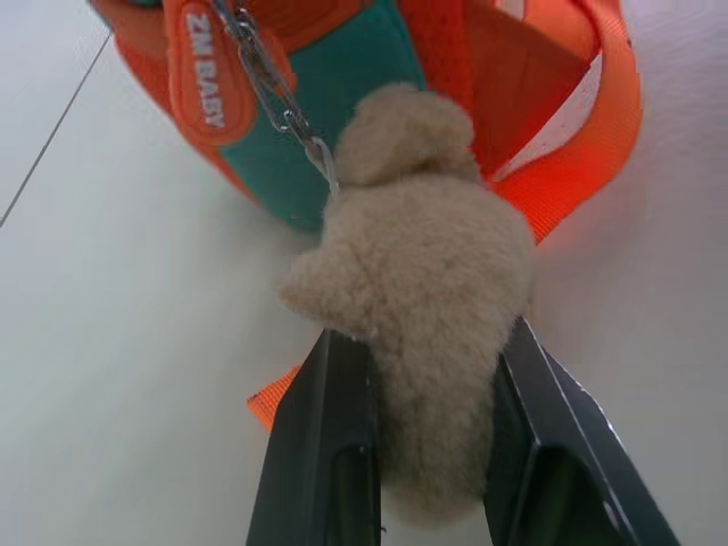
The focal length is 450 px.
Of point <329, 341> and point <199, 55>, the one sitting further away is point <199, 55>.
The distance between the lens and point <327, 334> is 7 cm.
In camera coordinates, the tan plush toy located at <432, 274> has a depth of 7 cm.
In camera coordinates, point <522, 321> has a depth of 7 cm.
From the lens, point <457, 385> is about 6 cm away.
